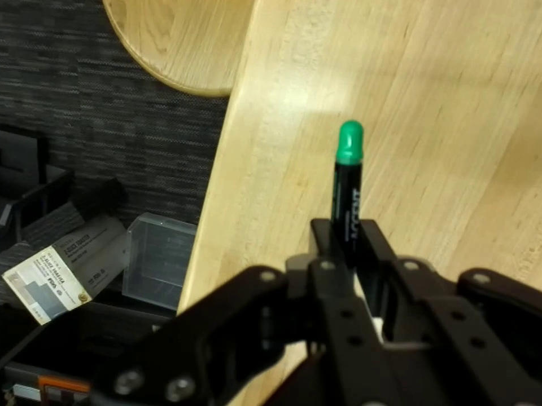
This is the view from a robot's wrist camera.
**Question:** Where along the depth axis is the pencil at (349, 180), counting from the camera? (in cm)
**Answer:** about 15.6cm

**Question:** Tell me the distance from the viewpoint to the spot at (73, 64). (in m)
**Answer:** about 1.362m

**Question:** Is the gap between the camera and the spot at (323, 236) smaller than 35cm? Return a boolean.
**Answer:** true

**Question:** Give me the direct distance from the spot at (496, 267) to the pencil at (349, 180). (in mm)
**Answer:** about 194mm

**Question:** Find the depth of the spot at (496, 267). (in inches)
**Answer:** about 11.5in

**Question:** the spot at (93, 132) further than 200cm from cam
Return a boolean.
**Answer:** false

